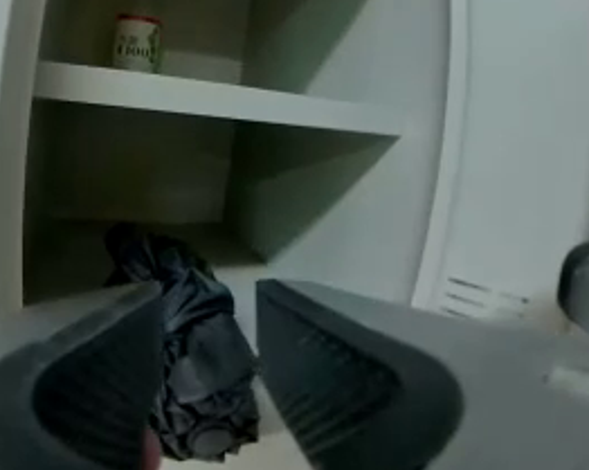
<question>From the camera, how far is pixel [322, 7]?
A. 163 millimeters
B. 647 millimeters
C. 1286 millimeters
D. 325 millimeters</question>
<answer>D. 325 millimeters</answer>
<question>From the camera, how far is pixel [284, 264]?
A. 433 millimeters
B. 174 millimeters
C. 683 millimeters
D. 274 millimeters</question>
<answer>A. 433 millimeters</answer>
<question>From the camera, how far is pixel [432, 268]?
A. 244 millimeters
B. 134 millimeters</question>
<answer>A. 244 millimeters</answer>
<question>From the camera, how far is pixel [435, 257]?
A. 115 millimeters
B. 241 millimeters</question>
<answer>B. 241 millimeters</answer>
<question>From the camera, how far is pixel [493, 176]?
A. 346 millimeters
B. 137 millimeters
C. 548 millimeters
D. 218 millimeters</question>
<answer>D. 218 millimeters</answer>
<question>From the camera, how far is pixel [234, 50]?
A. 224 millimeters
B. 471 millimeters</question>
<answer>B. 471 millimeters</answer>
